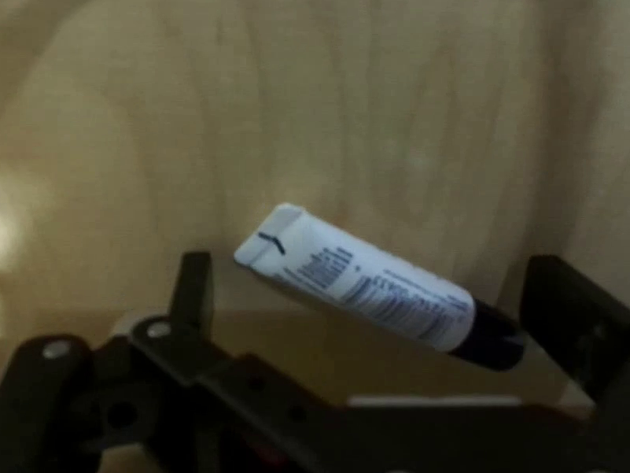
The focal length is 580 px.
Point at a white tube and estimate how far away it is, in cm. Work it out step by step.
Location: (299, 249)
Edge pixels: (257, 229), (467, 334)
Span in the image = sqrt((467 - 257)**2 + (334 - 229)**2) = 235 px
Actual span ~ 6.2 cm
Distance from the camera = focal length * actual span / span in the image = 580 * 6.2 / 235 = 15.3 cm
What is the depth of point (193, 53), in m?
0.127
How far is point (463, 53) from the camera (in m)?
0.127
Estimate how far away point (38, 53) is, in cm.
12.7
